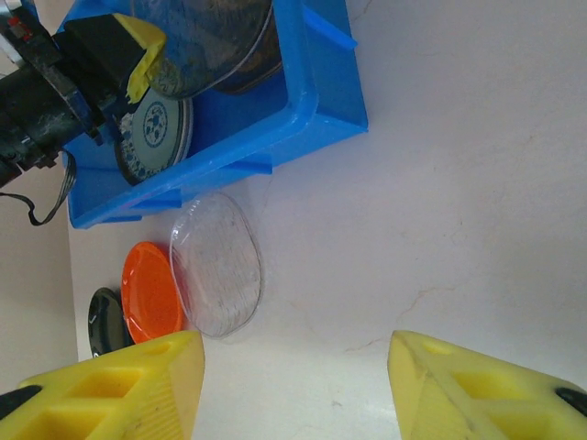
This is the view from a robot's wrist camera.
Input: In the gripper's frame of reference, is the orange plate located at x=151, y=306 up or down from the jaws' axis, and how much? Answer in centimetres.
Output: Move 24.8 cm down.
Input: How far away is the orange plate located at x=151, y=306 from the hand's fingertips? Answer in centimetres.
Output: Looks like 43.9 cm.
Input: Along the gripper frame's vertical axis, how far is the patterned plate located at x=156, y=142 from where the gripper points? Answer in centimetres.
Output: Go 3.7 cm down.
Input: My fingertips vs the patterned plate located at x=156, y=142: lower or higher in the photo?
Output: The fingertips are lower in the photo.
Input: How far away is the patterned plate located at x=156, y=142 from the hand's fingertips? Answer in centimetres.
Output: Looks like 39.1 cm.
